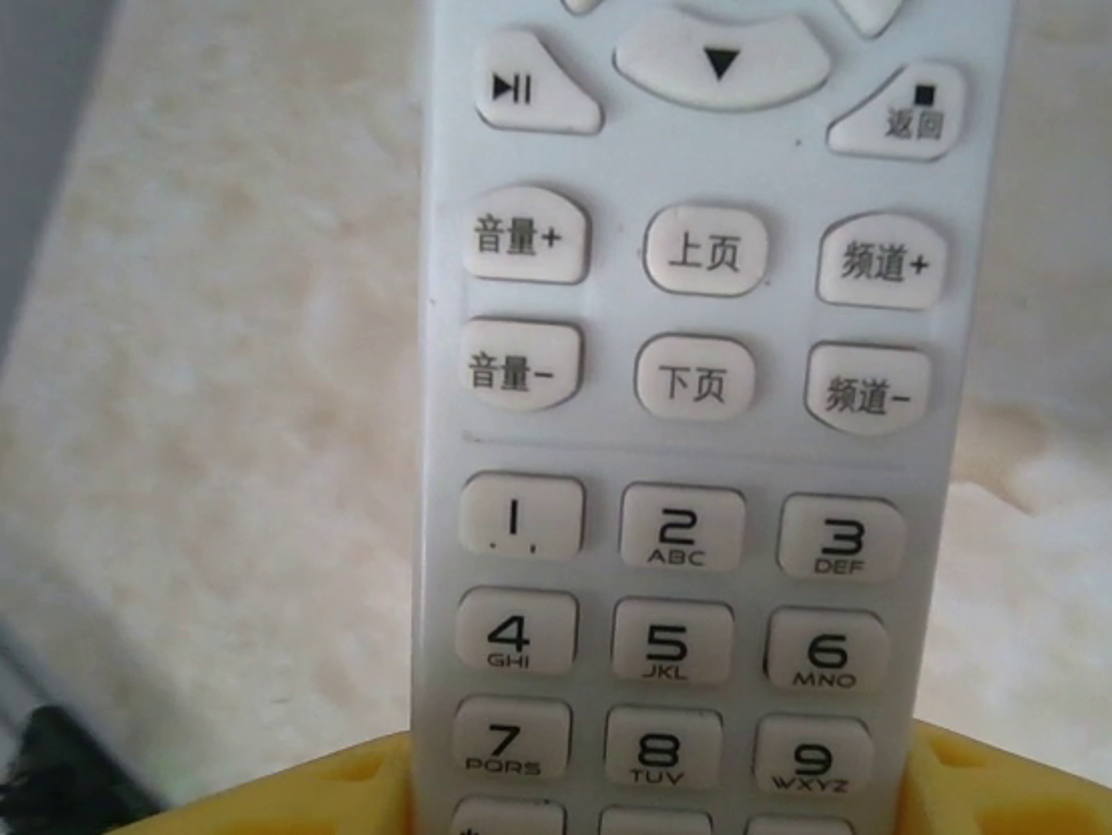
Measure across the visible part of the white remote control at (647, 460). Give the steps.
Real span ~ 4.6 cm
Edge pixels: (424, 458), (948, 464)
Span in the image = sqrt((948 - 424)**2 + (464 - 458)**2) = 524 px
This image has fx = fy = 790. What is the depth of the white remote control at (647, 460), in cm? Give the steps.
Distance = focal length * real span / span in the image = 790 * 4.6 / 524 = 6.9 cm
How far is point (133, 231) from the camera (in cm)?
41.9
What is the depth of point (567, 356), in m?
0.07
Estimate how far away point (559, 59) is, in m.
0.06
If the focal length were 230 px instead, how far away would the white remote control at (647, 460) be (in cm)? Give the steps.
Distance = focal length * real span / span in the image = 230 * 4.6 / 524 = 2.0 cm
